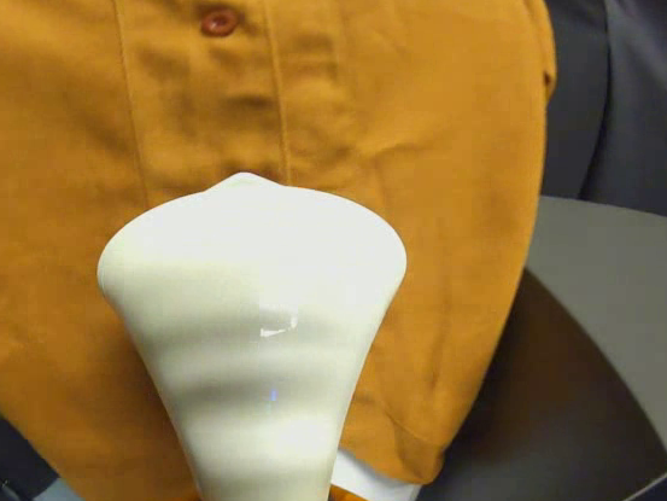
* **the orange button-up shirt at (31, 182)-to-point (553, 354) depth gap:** 72 millimetres
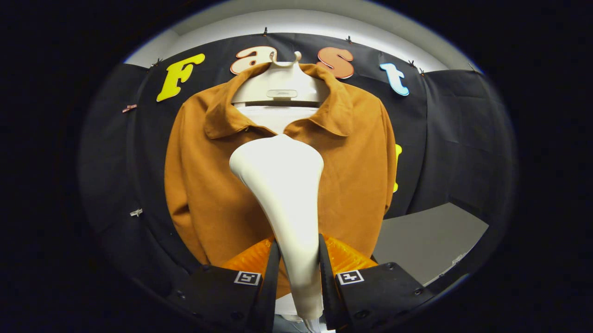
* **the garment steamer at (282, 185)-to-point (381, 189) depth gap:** 121 millimetres
